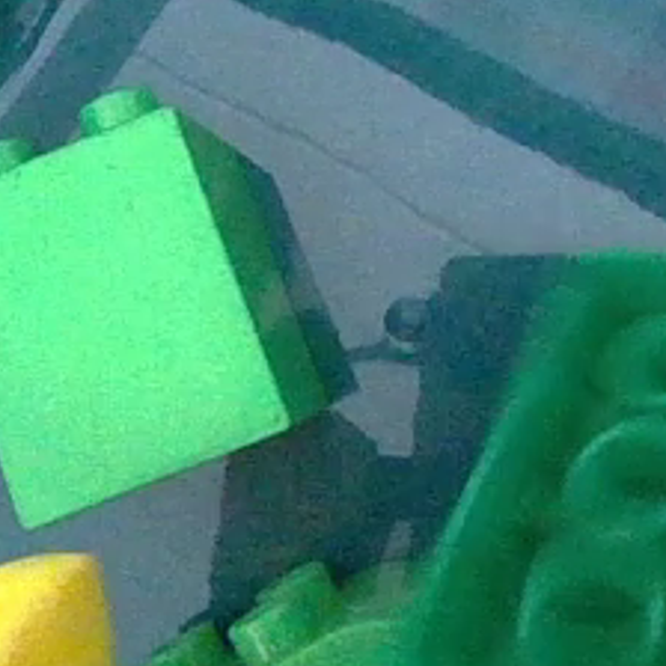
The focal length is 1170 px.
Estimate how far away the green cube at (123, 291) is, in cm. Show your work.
Physical span ≈ 3.8 cm
Edges: (68, 147), (192, 469)
Span in pixels = sqrt((192 - 68)^2 + (469 - 147)^2) = 345 px
Distance = focal length * physical span / span in pixels = 1170 * 3.8 / 345 = 12.9 cm
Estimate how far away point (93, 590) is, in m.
0.090
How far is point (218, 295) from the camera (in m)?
0.128
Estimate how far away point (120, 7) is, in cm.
16.5
